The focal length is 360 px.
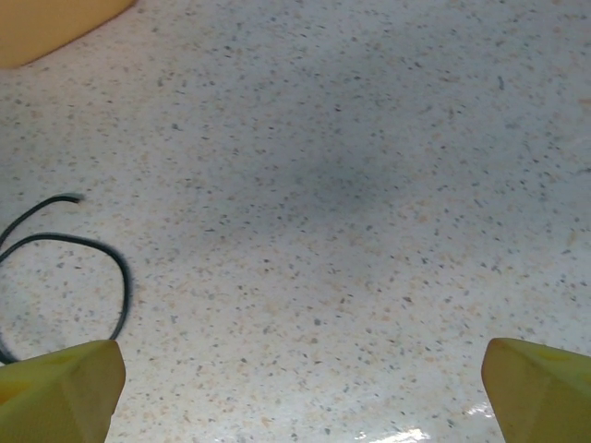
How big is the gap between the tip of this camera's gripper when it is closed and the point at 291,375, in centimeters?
11.4

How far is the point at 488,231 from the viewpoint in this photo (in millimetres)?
193

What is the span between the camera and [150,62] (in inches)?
8.97

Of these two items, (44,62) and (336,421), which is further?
(44,62)

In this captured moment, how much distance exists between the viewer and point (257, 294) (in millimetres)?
204

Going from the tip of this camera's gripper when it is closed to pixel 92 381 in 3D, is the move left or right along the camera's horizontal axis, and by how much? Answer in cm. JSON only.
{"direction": "left", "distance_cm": 4.8}

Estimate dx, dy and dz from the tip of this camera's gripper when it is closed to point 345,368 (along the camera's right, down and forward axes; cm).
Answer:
(2.5, 4.3, 10.1)

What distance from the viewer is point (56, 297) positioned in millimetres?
217

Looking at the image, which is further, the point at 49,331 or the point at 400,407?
the point at 49,331

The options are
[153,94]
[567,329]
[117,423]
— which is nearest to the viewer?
[567,329]

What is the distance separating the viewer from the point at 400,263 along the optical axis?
0.197 metres

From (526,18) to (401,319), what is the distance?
0.185 meters

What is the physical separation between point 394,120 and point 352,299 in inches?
4.10

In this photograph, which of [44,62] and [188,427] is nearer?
[188,427]

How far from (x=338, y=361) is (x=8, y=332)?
0.200 m

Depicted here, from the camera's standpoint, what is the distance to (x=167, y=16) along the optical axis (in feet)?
0.755

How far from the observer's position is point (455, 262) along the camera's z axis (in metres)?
0.194

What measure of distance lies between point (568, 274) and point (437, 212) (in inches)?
2.88

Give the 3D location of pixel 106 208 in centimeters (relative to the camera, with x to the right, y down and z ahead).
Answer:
(-11.7, -1.1, 22.0)

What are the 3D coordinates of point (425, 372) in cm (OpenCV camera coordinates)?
(6.7, 7.7, 18.9)

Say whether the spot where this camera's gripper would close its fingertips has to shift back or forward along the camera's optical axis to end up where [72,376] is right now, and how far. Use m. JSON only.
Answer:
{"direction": "back", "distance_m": 0.018}

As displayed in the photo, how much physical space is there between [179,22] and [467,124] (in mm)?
187

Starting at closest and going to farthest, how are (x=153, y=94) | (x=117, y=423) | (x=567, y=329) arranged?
(x=567, y=329) < (x=117, y=423) < (x=153, y=94)

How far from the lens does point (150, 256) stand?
214 millimetres

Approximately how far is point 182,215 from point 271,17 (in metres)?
0.133

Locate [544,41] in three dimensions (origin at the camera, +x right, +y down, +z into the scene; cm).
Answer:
(13.9, -10.3, 20.1)

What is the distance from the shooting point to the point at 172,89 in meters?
0.224
